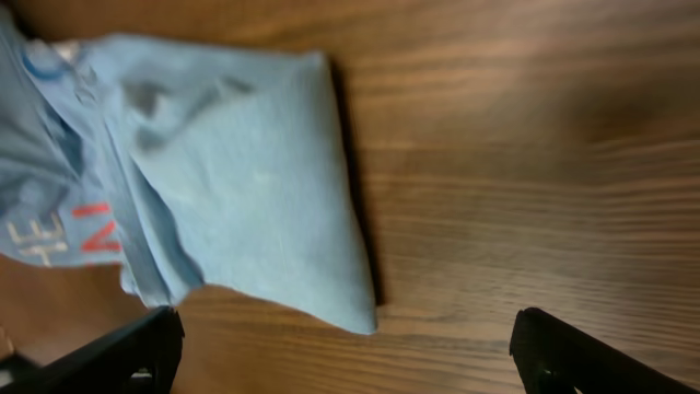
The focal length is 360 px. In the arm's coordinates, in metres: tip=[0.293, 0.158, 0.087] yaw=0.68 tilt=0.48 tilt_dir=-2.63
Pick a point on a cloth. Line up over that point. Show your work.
Cloth: at (173, 171)
Where the gripper would land: (436, 208)
Error right in the image ~ -0.138 m
Error up in the image ~ 0.010 m
Image right, in the arm's axes = (cos(yaw), sin(yaw)) = (cos(0.68), sin(0.68)) = (0.778, 0.629)
Image up, in the arm's axes = (-sin(yaw), cos(yaw)) = (-0.629, 0.778)
Move = error right * image right + error up * image up = -0.138 * (0.778, 0.629) + 0.010 * (-0.629, 0.778) = (-0.114, -0.079) m
Target = tip + move = (0.293, 0.158) + (-0.114, -0.079) = (0.179, 0.079) m
Distance to move = sqrt((-0.114)**2 + (-0.079)**2) = 0.139 m
Lined up to begin with (within 0.02 m)? 0.139 >= 0.02, so no
